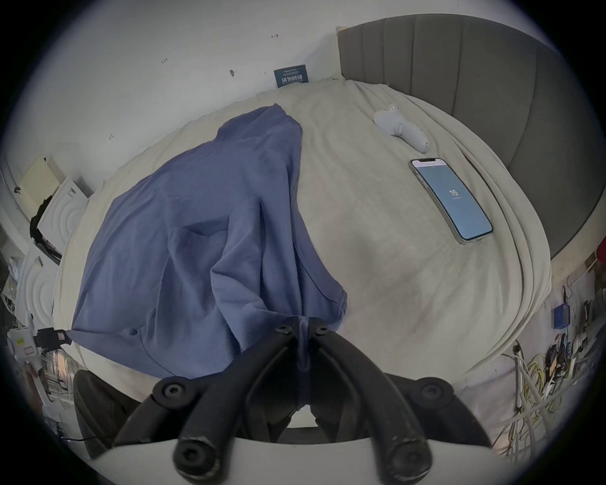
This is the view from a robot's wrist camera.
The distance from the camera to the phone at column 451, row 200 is 172 mm.
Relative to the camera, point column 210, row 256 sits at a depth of 185 mm.
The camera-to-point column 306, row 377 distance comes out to 81 mm.
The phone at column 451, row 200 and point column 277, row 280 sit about 227 mm from each other.
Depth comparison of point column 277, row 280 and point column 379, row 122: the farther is point column 379, row 122.
